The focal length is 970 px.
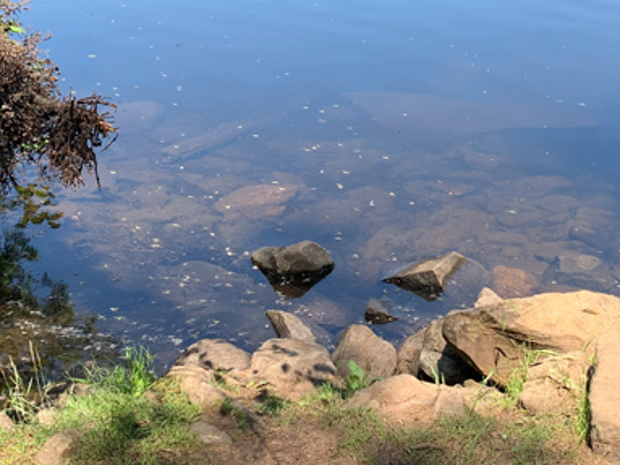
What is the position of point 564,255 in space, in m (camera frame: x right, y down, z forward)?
(2.63, 0.23, 10.14)

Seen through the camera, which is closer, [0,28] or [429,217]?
[0,28]

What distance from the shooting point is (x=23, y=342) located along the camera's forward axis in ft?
27.5

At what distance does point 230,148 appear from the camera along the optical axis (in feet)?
40.5

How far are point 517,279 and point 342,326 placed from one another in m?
1.92

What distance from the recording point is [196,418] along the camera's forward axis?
557 centimetres

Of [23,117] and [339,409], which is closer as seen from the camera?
[339,409]

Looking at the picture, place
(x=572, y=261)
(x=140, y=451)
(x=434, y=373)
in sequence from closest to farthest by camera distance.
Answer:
1. (x=140, y=451)
2. (x=434, y=373)
3. (x=572, y=261)

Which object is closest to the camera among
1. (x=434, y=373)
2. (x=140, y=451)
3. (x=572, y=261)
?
(x=140, y=451)

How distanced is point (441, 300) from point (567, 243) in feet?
6.12

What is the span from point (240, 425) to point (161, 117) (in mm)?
8059

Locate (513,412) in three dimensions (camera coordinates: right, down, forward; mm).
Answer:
(1173, 1030, 5674)

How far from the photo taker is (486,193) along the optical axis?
447 inches

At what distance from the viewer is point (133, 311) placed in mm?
8969

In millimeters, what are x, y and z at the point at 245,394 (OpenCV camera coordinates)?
(-416, 1036, 6306)

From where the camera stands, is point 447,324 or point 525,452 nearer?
point 525,452

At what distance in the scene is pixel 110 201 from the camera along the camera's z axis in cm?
1093

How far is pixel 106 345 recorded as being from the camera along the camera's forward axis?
842 centimetres

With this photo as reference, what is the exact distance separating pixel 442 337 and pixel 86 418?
3.30 meters

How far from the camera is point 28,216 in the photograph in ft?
34.7

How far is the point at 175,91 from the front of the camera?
1397cm

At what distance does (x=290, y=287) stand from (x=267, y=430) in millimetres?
3884

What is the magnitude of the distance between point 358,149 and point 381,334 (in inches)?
156
